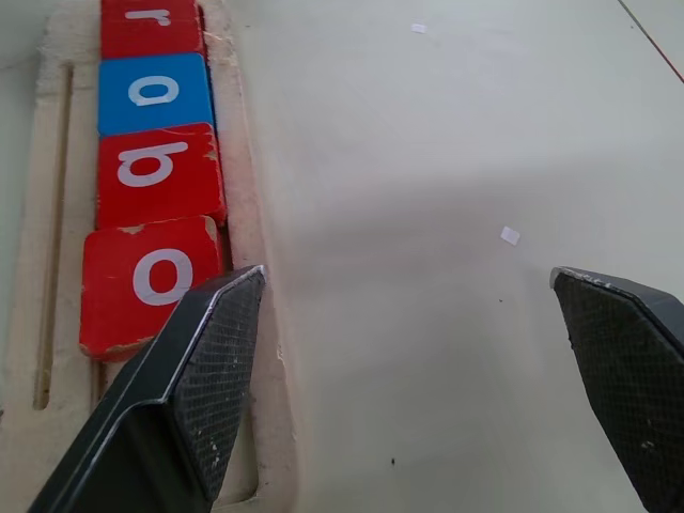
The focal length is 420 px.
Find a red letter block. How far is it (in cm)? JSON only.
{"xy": [160, 175], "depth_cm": 10.8}
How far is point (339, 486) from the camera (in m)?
0.09
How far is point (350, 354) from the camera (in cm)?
10.5
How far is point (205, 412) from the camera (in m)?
0.07
